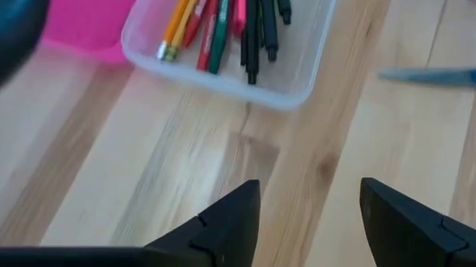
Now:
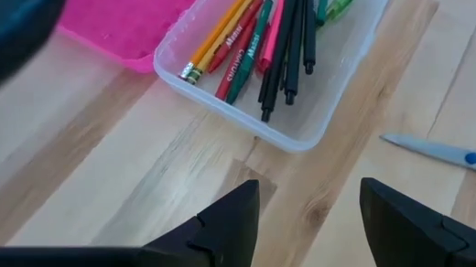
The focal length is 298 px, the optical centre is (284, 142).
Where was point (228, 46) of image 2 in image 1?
[198, 15]
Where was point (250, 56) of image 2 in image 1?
[223, 20]
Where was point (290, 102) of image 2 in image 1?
[274, 59]
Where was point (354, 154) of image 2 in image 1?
[353, 99]
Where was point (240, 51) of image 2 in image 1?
[212, 17]
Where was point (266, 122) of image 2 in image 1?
[255, 85]
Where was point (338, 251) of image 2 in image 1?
[354, 200]
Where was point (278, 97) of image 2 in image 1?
[261, 56]
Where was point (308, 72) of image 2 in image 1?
[286, 22]
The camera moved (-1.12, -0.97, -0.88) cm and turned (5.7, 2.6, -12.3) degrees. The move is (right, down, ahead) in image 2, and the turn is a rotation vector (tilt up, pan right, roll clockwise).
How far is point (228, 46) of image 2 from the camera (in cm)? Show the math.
Same point in image 1: (198, 15)
Lens distortion: small
Without the rotation = (198, 15) rotated by (-5.7, -2.6, 12.3) degrees = (212, 31)
Parallax in x = 212 - 228 = -16 px
Pixels from centre = 212 - 284 = -72 px
Depth = (focal length * move right - pixels from centre * move ahead) / parallax = (298 * (-1.12) - (-72) * (-0.88)) / (-16) = (-333.76 - 63.36) / (-16) = -397.12 / (-16) = 24.8 cm
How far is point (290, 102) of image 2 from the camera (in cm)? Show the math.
Same point in image 1: (274, 59)
Lens distortion: small
Without the rotation = (274, 59) rotated by (-5.7, -2.6, 12.3) degrees = (275, 88)
Parallax in x = 275 - 290 = -15 px
Pixels from centre = 275 - 284 = -9 px
Depth = (focal length * move right - pixels from centre * move ahead) / parallax = (298 * (-1.12) - (-9) * (-0.88)) / (-15) = (-333.76 - 7.92) / (-15) = -341.68 / (-15) = 22.8 cm
